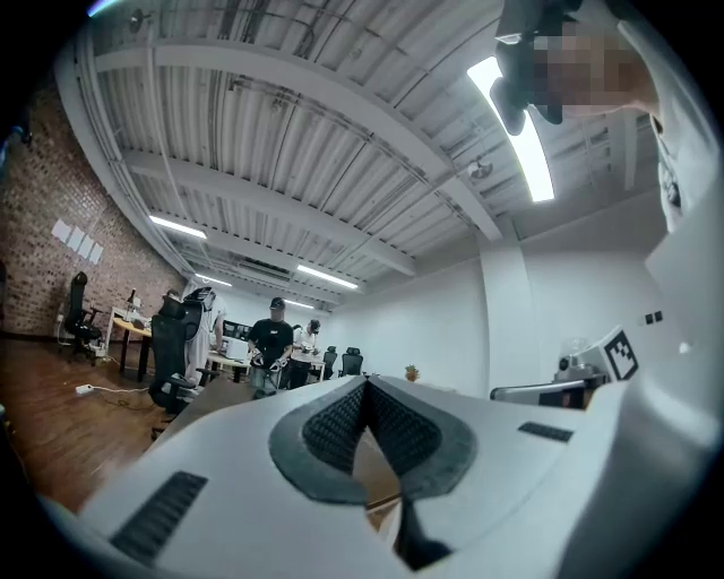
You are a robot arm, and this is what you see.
| the surface at column 441, row 321 distance from viewpoint | 251 cm |
| depth difference (the surface at column 402, row 225 farther than the surface at column 327, row 148) | 97 cm |
| the surface at column 223, row 383 camera range | 92 cm |
| the surface at column 312, row 335 compared to the surface at column 382, row 146, nearer | The surface at column 382, row 146 |
